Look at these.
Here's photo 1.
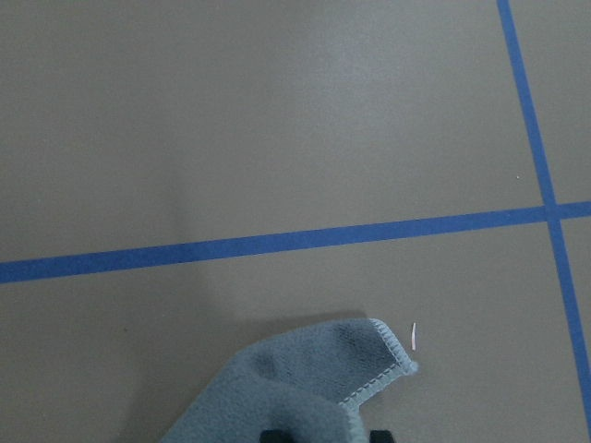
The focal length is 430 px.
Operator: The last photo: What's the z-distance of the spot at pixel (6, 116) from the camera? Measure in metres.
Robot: about 0.218 meters
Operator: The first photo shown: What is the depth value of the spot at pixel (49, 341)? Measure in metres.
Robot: about 0.207 meters
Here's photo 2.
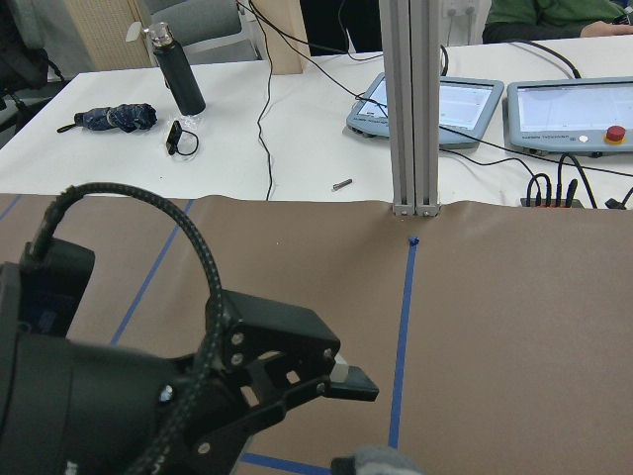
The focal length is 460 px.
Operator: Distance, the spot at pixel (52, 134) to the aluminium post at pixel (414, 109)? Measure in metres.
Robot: about 1.154 meters
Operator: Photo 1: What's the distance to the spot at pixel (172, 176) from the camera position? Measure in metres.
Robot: about 0.231 meters
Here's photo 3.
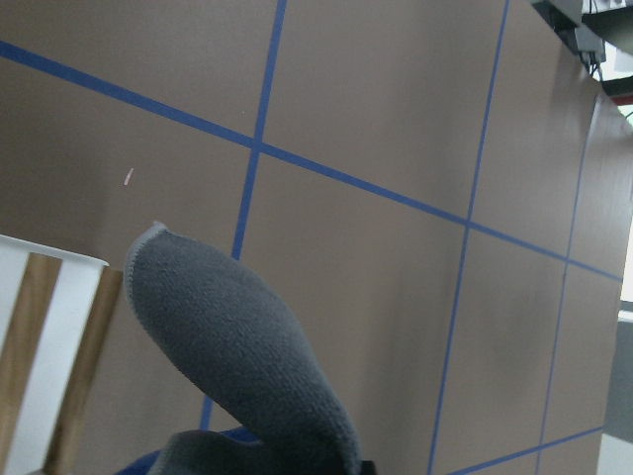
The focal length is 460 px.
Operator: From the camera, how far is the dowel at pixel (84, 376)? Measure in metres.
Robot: about 0.359 meters
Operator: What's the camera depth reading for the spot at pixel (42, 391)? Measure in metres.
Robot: about 0.340 meters
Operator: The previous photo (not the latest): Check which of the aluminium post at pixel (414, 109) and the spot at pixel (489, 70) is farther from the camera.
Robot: the spot at pixel (489, 70)
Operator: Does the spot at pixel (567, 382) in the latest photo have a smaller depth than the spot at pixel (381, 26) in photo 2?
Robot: no
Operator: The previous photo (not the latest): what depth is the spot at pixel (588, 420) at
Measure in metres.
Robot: about 0.469 meters
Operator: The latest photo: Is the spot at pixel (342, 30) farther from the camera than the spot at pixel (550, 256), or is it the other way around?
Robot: the spot at pixel (550, 256)
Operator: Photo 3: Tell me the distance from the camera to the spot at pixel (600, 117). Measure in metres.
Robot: about 1.028 meters
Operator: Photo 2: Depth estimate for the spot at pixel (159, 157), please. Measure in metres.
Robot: about 1.123 meters
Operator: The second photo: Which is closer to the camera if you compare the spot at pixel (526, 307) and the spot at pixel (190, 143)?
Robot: the spot at pixel (526, 307)
